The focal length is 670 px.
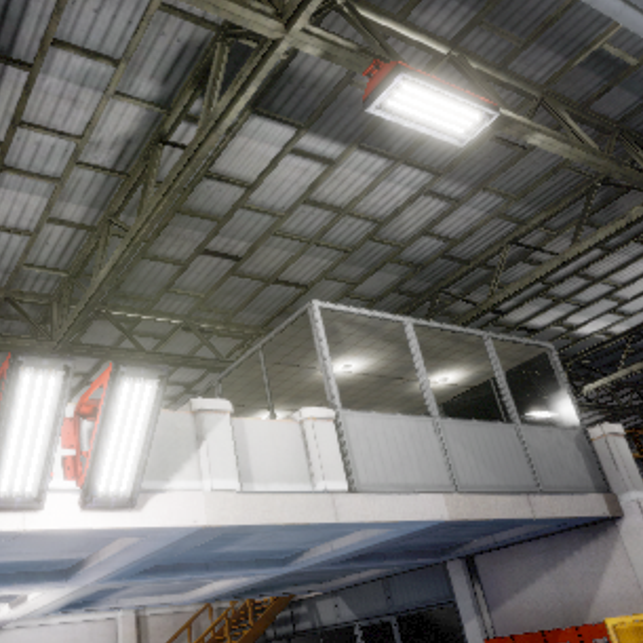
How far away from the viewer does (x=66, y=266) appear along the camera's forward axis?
11683 millimetres

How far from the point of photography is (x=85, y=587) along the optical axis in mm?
10291

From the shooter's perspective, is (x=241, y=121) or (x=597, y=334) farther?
(x=597, y=334)

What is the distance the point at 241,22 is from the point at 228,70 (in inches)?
80.0

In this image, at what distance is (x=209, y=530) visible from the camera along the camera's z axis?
7.80 meters

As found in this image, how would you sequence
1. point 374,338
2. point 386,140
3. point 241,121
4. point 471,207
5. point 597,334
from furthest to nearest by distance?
point 597,334 > point 471,207 > point 374,338 > point 386,140 > point 241,121

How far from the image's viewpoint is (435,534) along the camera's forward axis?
12.4 meters

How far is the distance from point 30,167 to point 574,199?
9448 mm

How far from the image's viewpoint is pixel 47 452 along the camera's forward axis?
634 cm

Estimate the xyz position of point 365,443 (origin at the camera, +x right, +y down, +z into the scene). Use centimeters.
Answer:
(56, 175, 978)

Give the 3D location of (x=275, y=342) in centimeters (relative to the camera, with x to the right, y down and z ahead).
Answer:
(-85, 37, 1143)

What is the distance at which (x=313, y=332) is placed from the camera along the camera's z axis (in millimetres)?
10338

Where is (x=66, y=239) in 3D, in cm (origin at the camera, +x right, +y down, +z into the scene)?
(-438, -140, 1099)

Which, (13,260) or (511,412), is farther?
(511,412)

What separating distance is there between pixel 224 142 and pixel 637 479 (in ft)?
30.9

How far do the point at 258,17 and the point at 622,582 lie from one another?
36.9 feet

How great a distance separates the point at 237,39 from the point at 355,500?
5994 millimetres

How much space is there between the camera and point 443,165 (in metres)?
11.6

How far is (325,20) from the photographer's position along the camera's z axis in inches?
331

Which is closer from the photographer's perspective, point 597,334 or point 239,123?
point 239,123

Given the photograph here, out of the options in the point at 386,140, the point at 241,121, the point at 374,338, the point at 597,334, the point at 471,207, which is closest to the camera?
the point at 241,121

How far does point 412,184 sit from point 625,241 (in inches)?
233

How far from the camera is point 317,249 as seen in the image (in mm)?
13015
